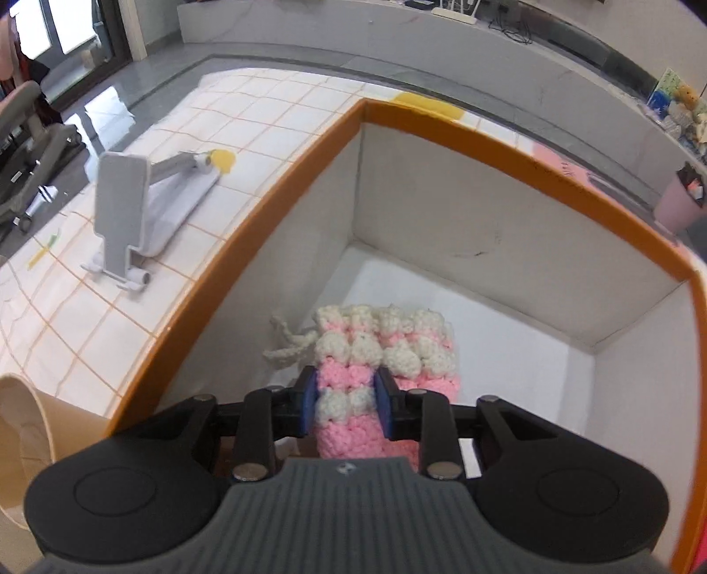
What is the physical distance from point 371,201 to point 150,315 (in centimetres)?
16.8

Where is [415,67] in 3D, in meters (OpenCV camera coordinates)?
(0.306, -1.050, 1.229)

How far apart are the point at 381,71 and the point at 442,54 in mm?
285

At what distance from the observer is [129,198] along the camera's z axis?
0.18 metres

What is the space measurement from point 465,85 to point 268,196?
152.6 cm

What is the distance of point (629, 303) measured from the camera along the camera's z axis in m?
0.14

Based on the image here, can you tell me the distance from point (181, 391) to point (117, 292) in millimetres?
173

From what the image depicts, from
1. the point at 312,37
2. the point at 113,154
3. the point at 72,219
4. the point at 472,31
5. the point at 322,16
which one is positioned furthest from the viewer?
the point at 312,37

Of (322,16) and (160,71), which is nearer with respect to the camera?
(322,16)

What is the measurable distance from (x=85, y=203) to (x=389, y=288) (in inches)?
12.14

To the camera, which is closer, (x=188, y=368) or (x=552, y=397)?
(x=188, y=368)

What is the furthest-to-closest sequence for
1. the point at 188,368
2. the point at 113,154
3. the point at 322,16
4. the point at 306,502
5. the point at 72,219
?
the point at 322,16 → the point at 72,219 → the point at 113,154 → the point at 188,368 → the point at 306,502

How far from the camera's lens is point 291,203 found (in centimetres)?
11.8

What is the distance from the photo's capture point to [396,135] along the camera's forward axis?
0.469ft

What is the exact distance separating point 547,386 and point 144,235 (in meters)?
0.29

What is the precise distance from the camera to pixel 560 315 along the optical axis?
188 millimetres

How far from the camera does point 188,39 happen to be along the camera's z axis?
56.91 inches

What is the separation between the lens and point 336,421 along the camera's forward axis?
0.385ft

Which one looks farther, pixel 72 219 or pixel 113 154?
pixel 72 219

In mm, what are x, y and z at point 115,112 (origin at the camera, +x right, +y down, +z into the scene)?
(-1081, -863, 1076)

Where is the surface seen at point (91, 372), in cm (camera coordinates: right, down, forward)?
(-18.2, 5.3, 17.9)

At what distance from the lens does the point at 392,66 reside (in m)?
1.24

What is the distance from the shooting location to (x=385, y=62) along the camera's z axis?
1260 millimetres
